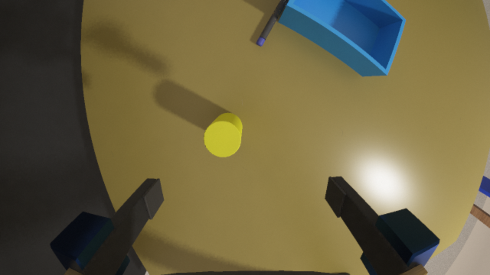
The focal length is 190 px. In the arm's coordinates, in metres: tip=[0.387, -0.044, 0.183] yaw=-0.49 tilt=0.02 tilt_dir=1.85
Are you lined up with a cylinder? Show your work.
Cylinder: pixel (223, 135)
Where the gripper would land: (245, 140)
Offset right in the picture ≈ -0.018 m
Offset up in the picture ≈ 0.020 m
Picture right, in the arm's axes = (cos(yaw), sin(yaw)) = (cos(-0.49), sin(-0.49)) = (0.882, -0.471)
Picture up, in the arm's axes = (-sin(yaw), cos(yaw)) = (0.471, 0.882)
Move = offset right × picture right + offset up × picture up = -0.018 × (0.882, -0.471) + 0.020 × (0.471, 0.882) = (-0.006, 0.026) m
Goal = tip + move = (0.387, -0.044) + (-0.006, 0.026) = (0.381, -0.018) m
Length of the move = √((-0.006)² + 0.026²) = 0.027 m
Lined up (within 0.02 m)? 0.027 ≥ 0.02, so no
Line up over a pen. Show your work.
Pen: pixel (271, 22)
Where the gripper would land: (245, 140)
Offset right in the picture ≈ 0.030 m
Offset up in the picture ≈ 0.136 m
Picture right, in the arm's axes = (cos(yaw), sin(yaw)) = (cos(-0.49), sin(-0.49)) = (0.882, -0.471)
Picture up, in the arm's axes = (-sin(yaw), cos(yaw)) = (0.471, 0.882)
Move = offset right × picture right + offset up × picture up = 0.030 × (0.882, -0.471) + 0.136 × (0.471, 0.882) = (0.091, 0.106) m
Goal = tip + move = (0.387, -0.044) + (0.091, 0.106) = (0.478, 0.062) m
Length of the move = √(0.091² + 0.106²) = 0.140 m
Lined up to begin with (within 0.02 m)? 0.140 ≥ 0.02, so no
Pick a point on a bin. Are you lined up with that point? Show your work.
Bin: pixel (354, 23)
Where the gripper would land: (245, 140)
Offset right in the picture ≈ 0.138 m
Offset up in the picture ≈ 0.152 m
Picture right, in the arm's axes = (cos(yaw), sin(yaw)) = (cos(-0.49), sin(-0.49)) = (0.882, -0.471)
Picture up, in the arm's axes = (-sin(yaw), cos(yaw)) = (0.471, 0.882)
Move = offset right × picture right + offset up × picture up = 0.138 × (0.882, -0.471) + 0.152 × (0.471, 0.882) = (0.193, 0.069) m
Goal = tip + move = (0.387, -0.044) + (0.193, 0.069) = (0.580, 0.025) m
Length of the move = √(0.193² + 0.069²) = 0.205 m
Lined up (within 0.02 m)? 0.205 ≥ 0.02, so no
